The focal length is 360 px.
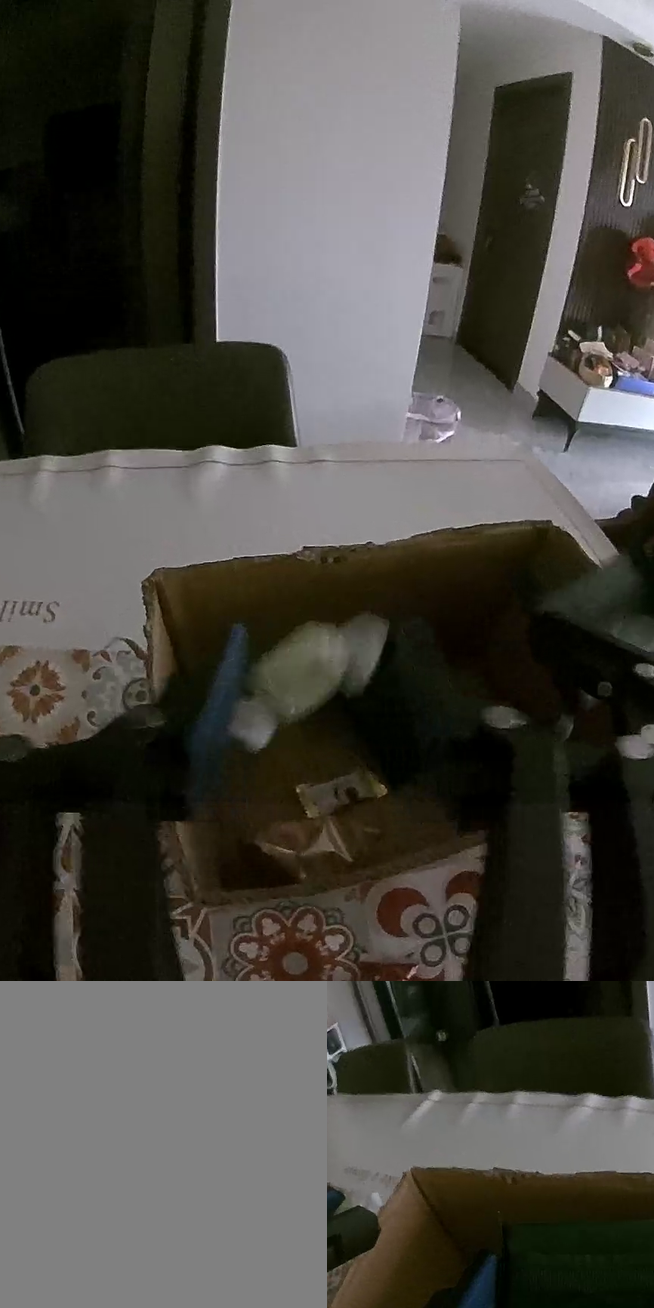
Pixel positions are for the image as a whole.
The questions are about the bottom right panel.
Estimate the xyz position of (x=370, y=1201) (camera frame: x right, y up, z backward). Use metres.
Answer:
(-0.194, -0.085, -0.534)

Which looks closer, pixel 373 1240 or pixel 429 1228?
pixel 373 1240

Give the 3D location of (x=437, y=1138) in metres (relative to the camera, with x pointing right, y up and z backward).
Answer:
(-0.093, 0.009, -0.609)

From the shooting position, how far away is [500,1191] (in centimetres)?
23.8

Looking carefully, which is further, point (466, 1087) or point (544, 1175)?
point (466, 1087)

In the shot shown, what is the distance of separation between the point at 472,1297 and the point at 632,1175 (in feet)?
0.438

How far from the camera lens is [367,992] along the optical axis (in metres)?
1.821

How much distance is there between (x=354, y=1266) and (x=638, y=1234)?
0.600 feet

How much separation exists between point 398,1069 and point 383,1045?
86 millimetres

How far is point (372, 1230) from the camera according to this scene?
0.459 ft

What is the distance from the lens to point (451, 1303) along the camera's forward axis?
8.9 cm

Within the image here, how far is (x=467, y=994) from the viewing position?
63.05 inches

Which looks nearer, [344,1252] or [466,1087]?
[344,1252]

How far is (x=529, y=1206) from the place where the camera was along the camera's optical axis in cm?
23.5

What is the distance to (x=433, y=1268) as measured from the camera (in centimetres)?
28.4

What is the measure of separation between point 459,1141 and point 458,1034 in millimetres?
1339

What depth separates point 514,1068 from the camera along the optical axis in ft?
2.146
